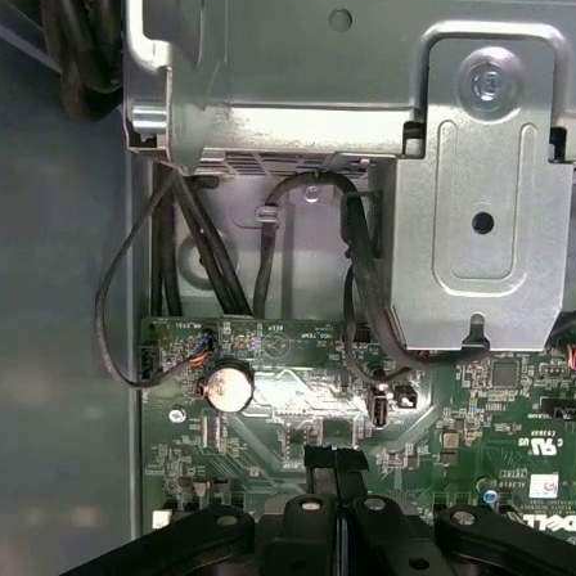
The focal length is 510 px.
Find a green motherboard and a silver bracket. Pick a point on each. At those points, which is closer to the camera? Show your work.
Green motherboard: pixel (513, 427), depth: about 23.3 cm
Silver bracket: pixel (476, 210), depth: about 13.9 cm
Comparison: 13.9 < 23.3
Closer: silver bracket
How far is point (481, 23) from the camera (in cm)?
13.4
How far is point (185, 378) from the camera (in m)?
0.229
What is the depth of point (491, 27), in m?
0.134
